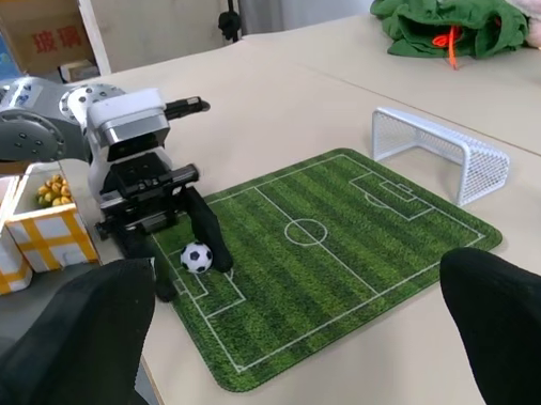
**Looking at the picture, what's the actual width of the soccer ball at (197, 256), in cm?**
2.3 cm.

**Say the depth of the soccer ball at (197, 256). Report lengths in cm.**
31.2 cm.

